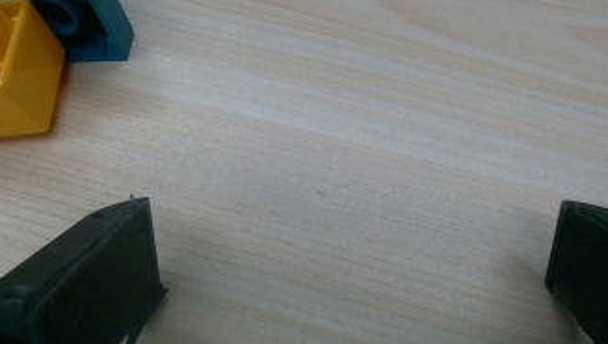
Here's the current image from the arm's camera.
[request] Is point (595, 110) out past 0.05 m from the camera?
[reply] yes
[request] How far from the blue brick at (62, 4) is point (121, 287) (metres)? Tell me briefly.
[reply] About 0.087 m.
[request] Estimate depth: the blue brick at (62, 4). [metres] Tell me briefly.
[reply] 0.114 m.
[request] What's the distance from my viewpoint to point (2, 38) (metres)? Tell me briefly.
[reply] Close to 0.112 m.
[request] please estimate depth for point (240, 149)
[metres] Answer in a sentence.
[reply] It's about 0.114 m away.
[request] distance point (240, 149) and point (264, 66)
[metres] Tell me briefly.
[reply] Close to 0.032 m.
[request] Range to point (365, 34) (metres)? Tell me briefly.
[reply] Looks like 0.135 m.
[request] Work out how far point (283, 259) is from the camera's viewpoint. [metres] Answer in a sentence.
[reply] The depth is 0.099 m.
